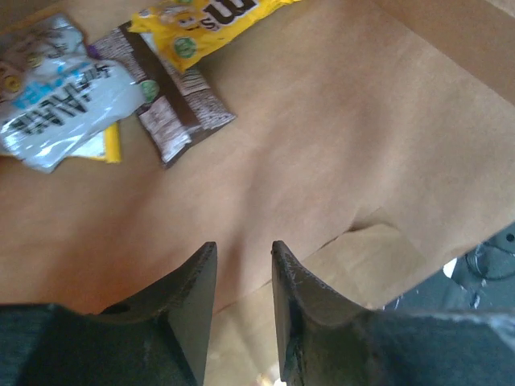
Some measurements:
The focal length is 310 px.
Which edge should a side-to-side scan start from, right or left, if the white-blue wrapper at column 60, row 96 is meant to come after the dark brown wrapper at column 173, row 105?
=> right
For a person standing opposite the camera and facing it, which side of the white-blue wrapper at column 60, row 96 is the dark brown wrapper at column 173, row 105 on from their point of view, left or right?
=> left
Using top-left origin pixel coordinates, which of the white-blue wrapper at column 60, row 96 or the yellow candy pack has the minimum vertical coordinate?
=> the yellow candy pack
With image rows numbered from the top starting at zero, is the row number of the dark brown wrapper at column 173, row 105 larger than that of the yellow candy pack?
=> yes
